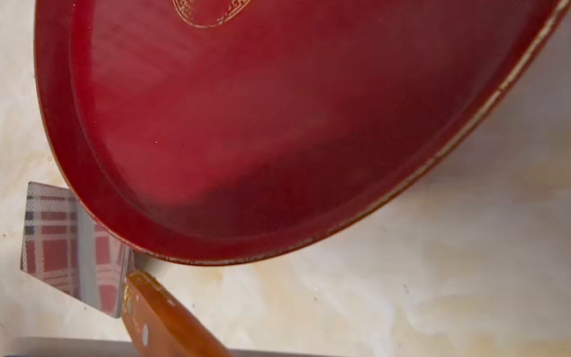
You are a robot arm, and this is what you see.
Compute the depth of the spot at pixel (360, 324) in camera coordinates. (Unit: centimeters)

~16.4cm

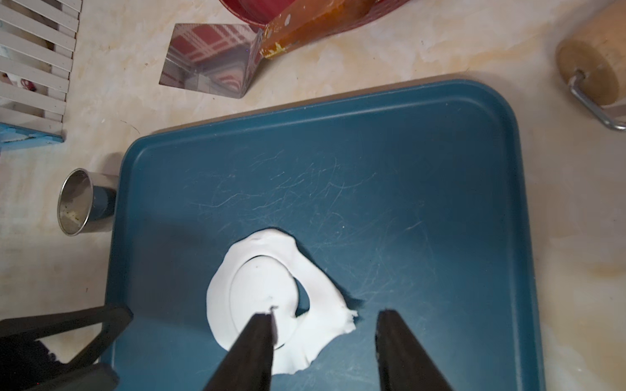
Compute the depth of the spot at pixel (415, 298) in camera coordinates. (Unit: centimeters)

~17.9cm

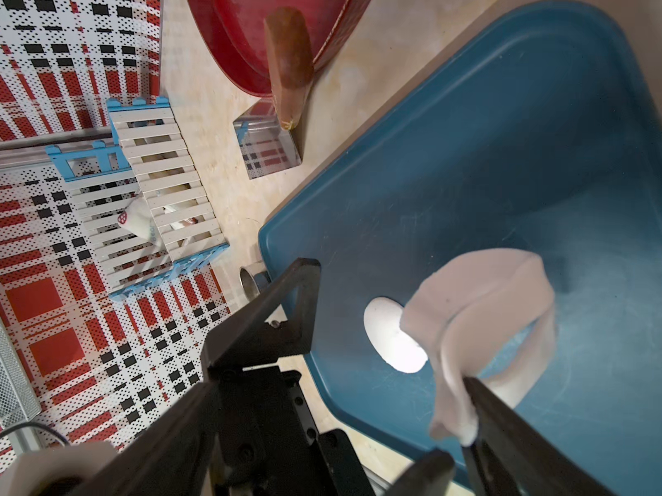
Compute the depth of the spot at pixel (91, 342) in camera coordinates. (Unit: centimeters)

~63.9cm

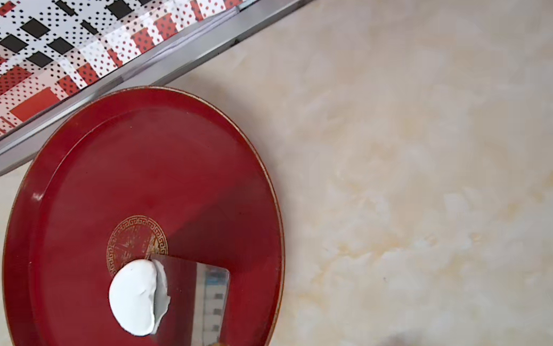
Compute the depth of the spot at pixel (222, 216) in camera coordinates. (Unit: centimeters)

~31.7cm

